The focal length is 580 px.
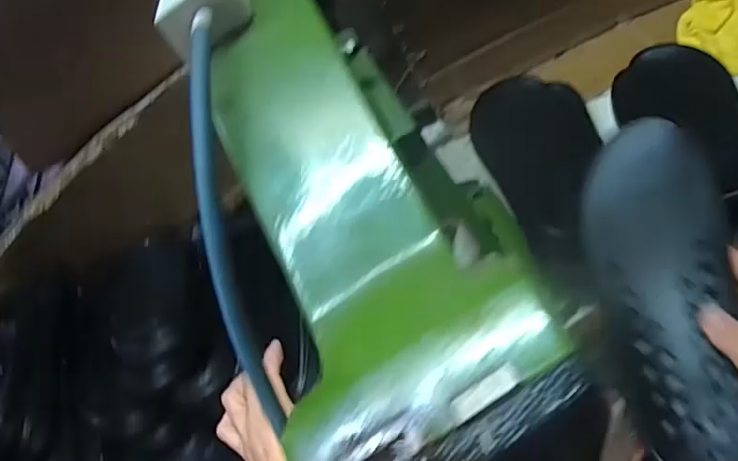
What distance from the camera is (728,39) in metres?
0.577

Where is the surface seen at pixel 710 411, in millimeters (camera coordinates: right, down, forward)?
(201, 108, 285)

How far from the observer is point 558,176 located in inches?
21.71

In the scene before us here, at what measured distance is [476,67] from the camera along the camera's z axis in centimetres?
69.2

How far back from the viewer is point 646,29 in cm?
65.7

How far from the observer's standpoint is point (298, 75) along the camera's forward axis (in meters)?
0.232

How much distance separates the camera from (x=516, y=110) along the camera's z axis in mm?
591

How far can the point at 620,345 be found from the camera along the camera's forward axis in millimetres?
348

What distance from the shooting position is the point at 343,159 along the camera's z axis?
20.7cm

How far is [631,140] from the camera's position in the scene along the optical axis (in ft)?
1.239
